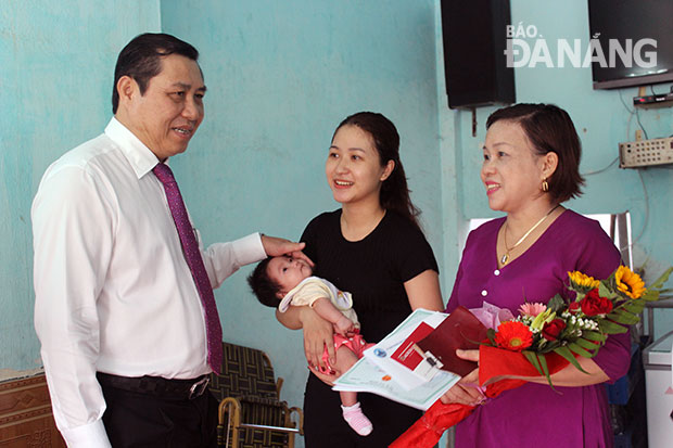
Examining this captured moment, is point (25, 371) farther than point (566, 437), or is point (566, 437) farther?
point (25, 371)

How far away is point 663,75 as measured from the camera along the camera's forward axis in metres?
4.45

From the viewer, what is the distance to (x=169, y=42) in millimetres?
1782

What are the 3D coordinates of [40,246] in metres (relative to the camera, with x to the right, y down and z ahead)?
(-0.67, 0.05, 1.49)

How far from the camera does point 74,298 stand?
1471 millimetres

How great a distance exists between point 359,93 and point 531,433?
3.12 m

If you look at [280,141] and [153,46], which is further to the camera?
[280,141]

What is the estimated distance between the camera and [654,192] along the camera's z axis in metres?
4.59

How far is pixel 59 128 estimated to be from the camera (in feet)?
7.59

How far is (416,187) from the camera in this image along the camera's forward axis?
5090mm

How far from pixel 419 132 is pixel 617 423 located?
9.83ft

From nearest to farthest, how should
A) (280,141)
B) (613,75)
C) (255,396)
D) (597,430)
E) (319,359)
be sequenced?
(597,430)
(319,359)
(255,396)
(280,141)
(613,75)

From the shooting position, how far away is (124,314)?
62.6 inches

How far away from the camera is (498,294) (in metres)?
1.77

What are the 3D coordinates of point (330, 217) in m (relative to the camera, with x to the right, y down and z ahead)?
(-0.02, -0.02, 2.24)

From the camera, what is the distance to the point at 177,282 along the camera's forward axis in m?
1.70

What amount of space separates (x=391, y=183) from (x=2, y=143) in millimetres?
1290

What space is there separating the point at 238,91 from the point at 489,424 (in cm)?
230

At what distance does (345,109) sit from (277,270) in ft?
7.44

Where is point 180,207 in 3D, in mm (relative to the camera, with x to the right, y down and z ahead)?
(-431, -45, 1824)

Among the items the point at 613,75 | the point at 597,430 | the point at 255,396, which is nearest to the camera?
the point at 597,430

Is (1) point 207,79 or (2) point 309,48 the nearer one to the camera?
(1) point 207,79

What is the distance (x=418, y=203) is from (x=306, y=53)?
5.38 ft
